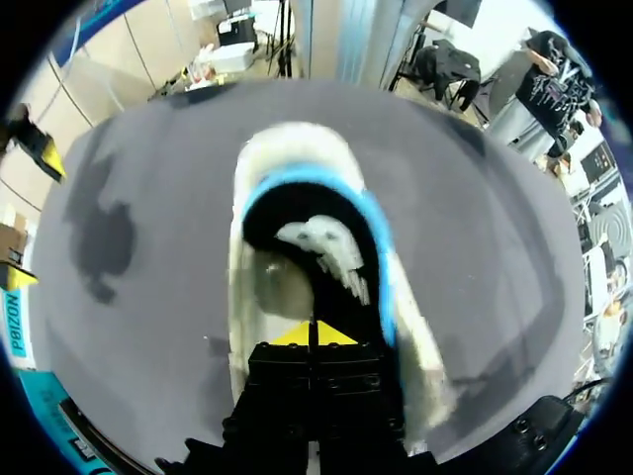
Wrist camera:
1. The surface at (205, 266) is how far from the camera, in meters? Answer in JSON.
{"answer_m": 0.170}
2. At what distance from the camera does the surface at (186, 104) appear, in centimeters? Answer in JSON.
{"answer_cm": 23.6}
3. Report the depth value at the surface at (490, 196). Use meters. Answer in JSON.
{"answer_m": 0.208}
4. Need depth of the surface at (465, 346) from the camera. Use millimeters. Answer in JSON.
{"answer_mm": 153}
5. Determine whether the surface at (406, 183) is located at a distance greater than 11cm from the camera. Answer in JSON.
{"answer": true}
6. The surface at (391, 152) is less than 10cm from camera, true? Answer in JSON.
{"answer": false}
